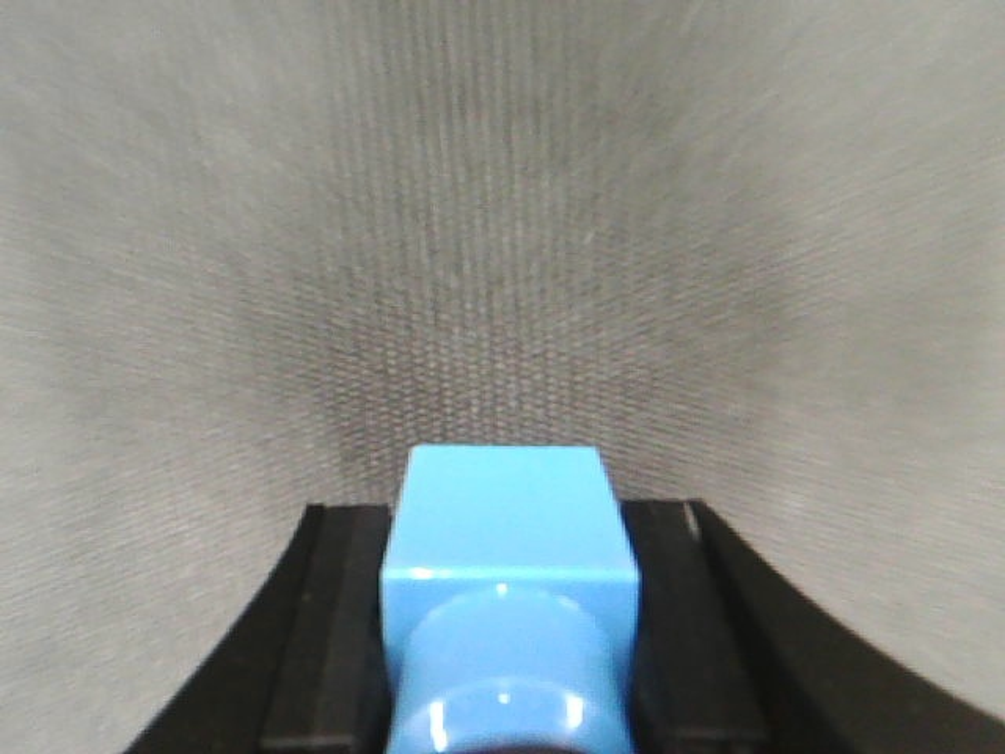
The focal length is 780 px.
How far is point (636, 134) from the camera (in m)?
0.134
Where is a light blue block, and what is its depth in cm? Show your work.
Location: (511, 574)
Endpoints: (382, 600), (636, 600)
Apparent size = 636 - 382 = 254 px
Physical size ≈ 2.7 cm
Depth = focal length * physical size / apparent size = 780 * 2.7 / 254 = 8.3 cm
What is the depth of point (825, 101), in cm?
13.2
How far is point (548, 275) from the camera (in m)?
0.141
